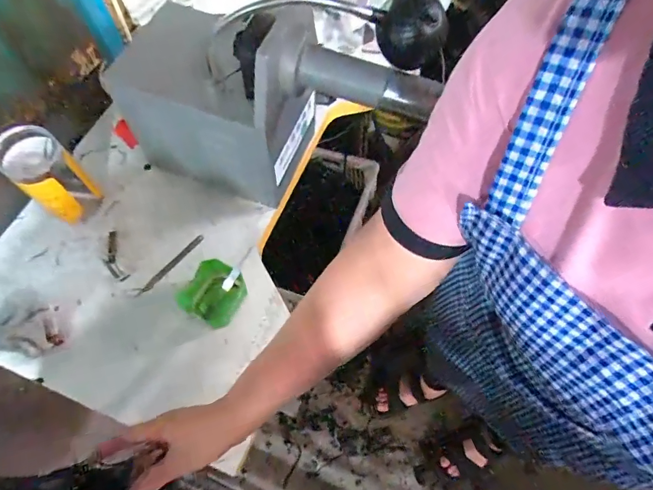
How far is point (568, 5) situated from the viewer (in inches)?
8.13

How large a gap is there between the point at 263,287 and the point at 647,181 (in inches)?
21.73

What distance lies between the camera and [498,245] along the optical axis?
0.28 m

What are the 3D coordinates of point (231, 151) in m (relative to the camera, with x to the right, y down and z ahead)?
(-0.159, -0.158, 0.670)

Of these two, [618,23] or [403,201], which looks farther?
[403,201]

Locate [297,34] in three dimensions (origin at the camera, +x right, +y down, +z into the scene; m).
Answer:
(-0.035, -0.258, 0.489)

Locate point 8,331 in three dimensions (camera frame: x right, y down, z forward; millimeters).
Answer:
(-478, 130, 599)

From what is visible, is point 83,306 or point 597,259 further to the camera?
point 83,306

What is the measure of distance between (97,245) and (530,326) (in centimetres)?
69.8

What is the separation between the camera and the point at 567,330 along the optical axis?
261mm

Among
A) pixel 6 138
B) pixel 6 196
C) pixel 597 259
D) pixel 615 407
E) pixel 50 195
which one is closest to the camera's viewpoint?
pixel 597 259

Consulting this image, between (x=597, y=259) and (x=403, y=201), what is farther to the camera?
(x=403, y=201)

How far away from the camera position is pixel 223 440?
40.4 centimetres

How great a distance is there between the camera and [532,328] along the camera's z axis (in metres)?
0.28

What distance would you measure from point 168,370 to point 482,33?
2.052 ft

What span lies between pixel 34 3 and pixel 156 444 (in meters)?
0.97

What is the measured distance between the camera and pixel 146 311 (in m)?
0.67

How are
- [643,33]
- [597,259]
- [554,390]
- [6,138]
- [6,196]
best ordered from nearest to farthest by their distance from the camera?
1. [643,33]
2. [597,259]
3. [554,390]
4. [6,138]
5. [6,196]

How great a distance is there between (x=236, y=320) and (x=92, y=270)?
0.900 feet

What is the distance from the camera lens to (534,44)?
221mm

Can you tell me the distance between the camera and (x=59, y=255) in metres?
0.70

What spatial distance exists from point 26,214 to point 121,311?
0.27 meters

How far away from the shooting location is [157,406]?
0.61 meters
